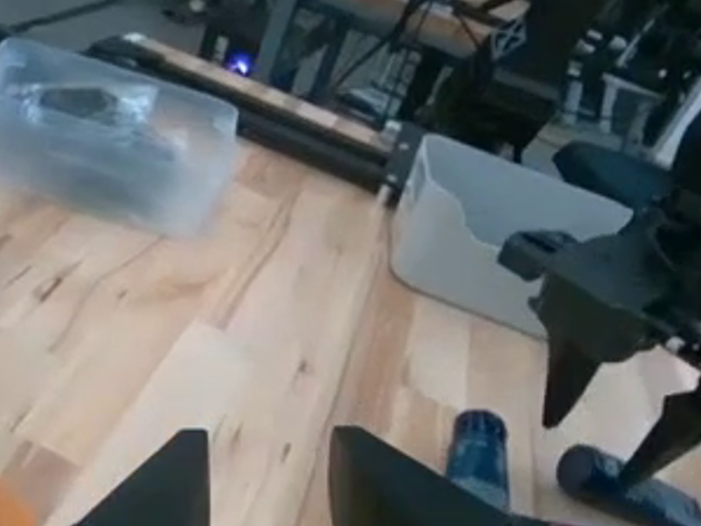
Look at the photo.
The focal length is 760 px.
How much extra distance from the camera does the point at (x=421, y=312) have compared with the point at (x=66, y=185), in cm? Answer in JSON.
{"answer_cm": 8}

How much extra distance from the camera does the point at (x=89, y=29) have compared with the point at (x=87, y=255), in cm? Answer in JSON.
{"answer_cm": 331}

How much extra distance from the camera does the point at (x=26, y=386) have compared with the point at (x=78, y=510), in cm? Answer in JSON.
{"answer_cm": 5}

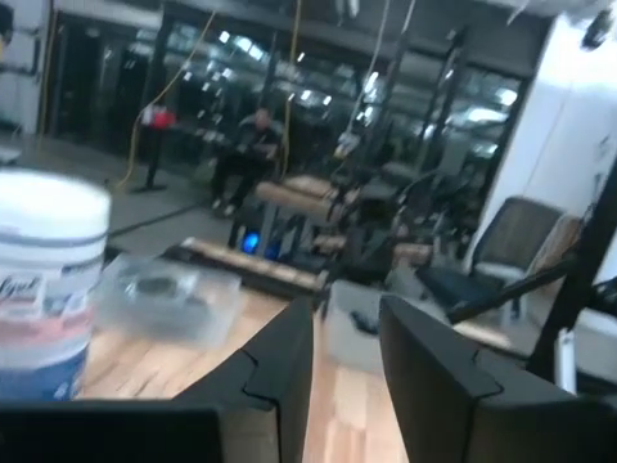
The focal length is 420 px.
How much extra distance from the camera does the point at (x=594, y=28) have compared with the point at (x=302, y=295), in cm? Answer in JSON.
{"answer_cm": 284}

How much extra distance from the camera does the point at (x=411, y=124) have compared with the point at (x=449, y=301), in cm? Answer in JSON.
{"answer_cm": 188}

